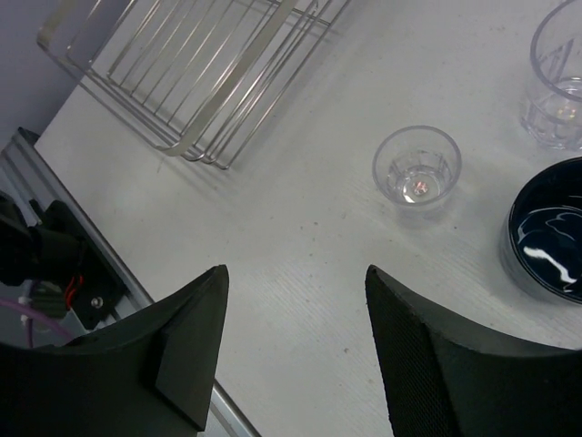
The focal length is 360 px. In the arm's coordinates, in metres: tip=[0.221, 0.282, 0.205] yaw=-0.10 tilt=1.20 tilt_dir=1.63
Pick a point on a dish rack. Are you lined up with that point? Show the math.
Dish rack: pixel (193, 73)
Going straight down, the gripper lands at: (380, 301)
Gap right in the image ≈ -0.222 m
Gap up in the image ≈ 0.302 m
Image right, in the arm's axes = (cos(yaw), sin(yaw)) = (cos(-0.10), sin(-0.10)) = (0.995, -0.100)
Image up, in the arm's axes = (-sin(yaw), cos(yaw)) = (0.100, 0.995)
Move = gap right · image right + gap up · image up = -0.222 · (0.995, -0.100) + 0.302 · (0.100, 0.995) = (-0.191, 0.323) m
New position = tip + move = (0.221, 0.282) + (-0.191, 0.323) = (0.030, 0.605) m
Distance to move = √((-0.191)² + 0.323²) = 0.375 m
Lined up (within 0.02 m)? 0.375 ≥ 0.02, so no
